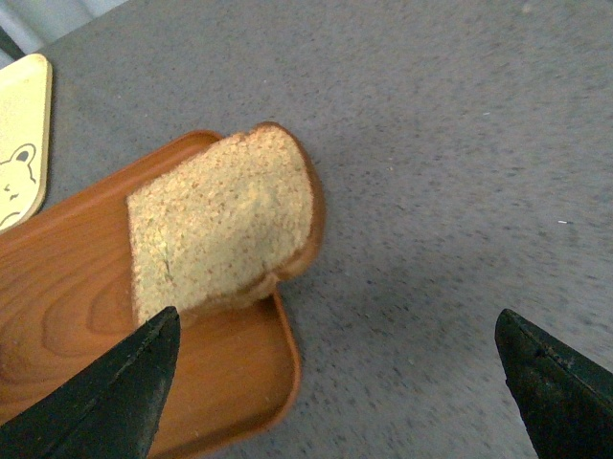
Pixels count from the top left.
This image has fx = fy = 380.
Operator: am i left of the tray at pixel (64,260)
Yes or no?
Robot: no
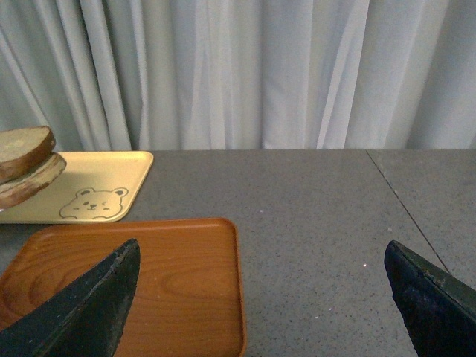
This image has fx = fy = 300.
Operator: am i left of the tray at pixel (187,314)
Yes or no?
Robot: no
